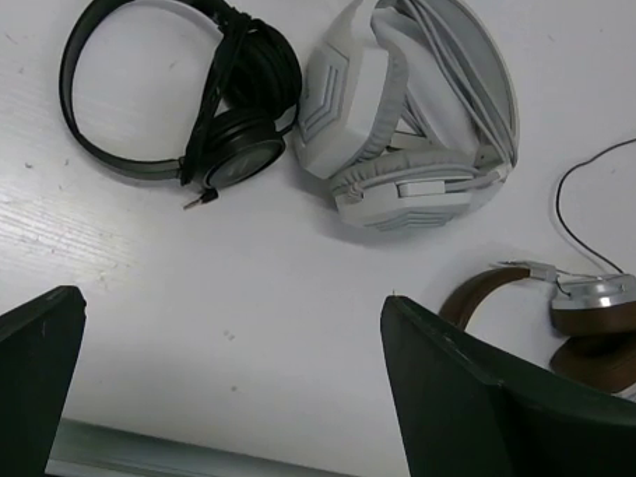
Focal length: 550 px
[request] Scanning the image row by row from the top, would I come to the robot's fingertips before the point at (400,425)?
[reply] yes
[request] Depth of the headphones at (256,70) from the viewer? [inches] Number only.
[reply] 15.0
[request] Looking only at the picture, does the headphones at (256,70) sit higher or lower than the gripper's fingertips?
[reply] higher
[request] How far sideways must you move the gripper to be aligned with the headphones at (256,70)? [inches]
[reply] right: 0.3
